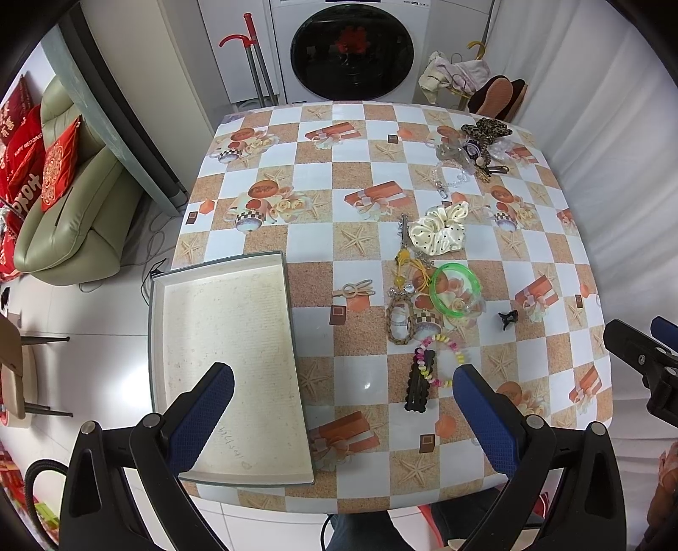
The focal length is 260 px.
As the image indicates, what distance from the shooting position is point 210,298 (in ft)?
1.104

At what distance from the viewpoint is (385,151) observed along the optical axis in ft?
1.391

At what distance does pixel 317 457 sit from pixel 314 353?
135mm

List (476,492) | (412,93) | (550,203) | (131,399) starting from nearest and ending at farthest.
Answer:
(476,492) → (550,203) → (131,399) → (412,93)

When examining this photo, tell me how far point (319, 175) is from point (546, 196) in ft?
1.551

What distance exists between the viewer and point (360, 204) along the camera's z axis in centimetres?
38.7

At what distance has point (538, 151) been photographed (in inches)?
17.60

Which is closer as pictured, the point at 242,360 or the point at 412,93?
the point at 242,360

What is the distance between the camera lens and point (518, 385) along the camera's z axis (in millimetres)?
297

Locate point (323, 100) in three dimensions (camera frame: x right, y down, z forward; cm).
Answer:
(-8.5, -84.3, 93.9)

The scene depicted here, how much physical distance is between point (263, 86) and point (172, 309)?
840 mm

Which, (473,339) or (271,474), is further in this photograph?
(473,339)

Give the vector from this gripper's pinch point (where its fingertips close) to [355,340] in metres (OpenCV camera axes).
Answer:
(0.017, 0.029, 0.193)

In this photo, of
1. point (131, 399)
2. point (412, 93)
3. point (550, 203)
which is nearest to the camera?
point (550, 203)

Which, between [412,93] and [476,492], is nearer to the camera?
[476,492]

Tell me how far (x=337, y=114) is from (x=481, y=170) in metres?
0.309

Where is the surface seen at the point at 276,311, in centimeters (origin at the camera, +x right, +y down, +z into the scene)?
(-8.6, 2.8, 33.4)

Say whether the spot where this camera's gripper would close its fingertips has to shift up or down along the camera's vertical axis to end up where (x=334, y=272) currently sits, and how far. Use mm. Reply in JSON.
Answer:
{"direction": "up", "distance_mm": 58}

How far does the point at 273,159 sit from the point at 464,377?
1.507 feet

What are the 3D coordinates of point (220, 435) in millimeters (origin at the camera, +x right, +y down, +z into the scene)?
(-158, 189, 276)

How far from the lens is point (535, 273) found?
350 mm

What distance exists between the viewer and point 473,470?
25.7cm

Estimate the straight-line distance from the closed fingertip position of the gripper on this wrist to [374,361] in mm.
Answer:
196

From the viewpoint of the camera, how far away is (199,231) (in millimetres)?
376

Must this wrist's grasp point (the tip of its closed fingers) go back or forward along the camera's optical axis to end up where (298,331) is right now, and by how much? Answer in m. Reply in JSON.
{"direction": "forward", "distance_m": 0.197}

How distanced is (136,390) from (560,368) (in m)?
1.363

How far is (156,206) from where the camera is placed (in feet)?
3.509
